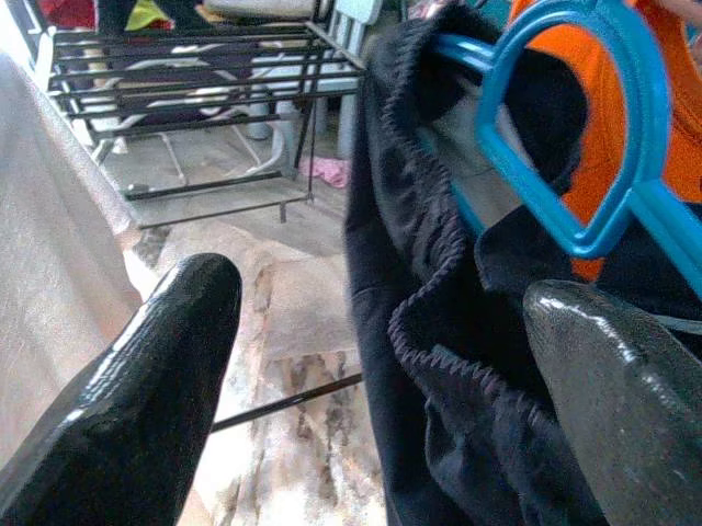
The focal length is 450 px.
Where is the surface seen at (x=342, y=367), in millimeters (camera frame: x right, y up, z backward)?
(-21, -223, -914)

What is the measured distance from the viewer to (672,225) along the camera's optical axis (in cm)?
11.5

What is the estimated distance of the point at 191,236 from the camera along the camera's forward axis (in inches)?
44.56

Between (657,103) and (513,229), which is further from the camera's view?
(513,229)

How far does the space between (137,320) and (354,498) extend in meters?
0.801

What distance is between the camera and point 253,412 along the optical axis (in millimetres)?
805

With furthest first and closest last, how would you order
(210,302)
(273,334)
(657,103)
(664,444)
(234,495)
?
(273,334)
(234,495)
(657,103)
(210,302)
(664,444)

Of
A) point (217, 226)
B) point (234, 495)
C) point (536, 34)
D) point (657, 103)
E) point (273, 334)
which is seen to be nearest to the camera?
point (657, 103)

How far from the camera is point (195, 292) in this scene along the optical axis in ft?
0.257

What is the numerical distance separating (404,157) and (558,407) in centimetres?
12.0

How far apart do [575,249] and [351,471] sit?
2.497 ft

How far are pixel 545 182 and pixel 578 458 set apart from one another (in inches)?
4.41

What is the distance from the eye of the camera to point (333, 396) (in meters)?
0.874

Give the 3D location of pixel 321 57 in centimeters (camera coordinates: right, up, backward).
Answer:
(-6.4, 41.5, -89.8)

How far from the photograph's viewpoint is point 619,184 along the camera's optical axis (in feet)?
0.417

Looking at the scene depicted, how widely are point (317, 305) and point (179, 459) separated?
950 mm

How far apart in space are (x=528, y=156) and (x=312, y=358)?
808mm

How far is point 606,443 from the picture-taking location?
7.0 cm

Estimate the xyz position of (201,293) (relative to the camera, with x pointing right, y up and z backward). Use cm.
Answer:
(-2.7, -0.6, -7.9)

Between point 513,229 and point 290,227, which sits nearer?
point 513,229

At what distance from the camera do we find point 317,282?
1058 mm

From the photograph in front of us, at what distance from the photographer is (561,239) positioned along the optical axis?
0.139m

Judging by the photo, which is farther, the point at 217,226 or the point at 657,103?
the point at 217,226
